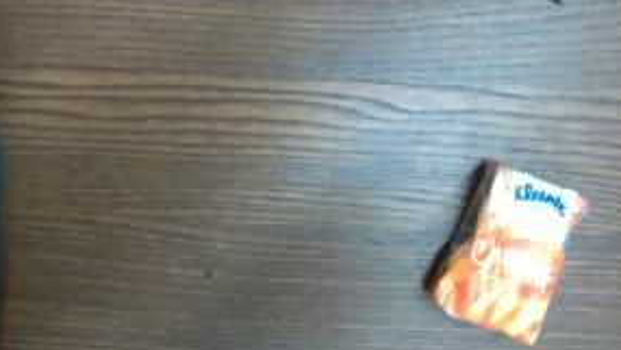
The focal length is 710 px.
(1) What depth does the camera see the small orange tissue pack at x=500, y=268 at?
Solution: Approximately 0.324 metres.
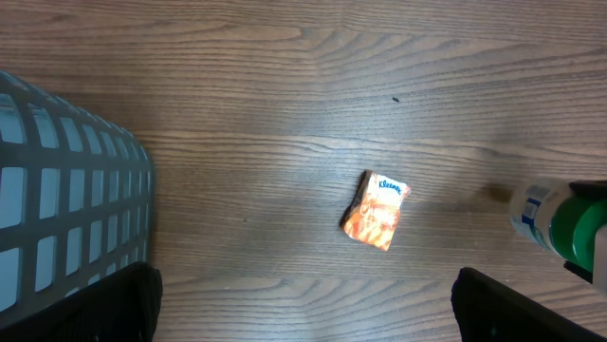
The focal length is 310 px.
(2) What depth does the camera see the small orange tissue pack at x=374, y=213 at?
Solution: Approximately 0.324 metres.
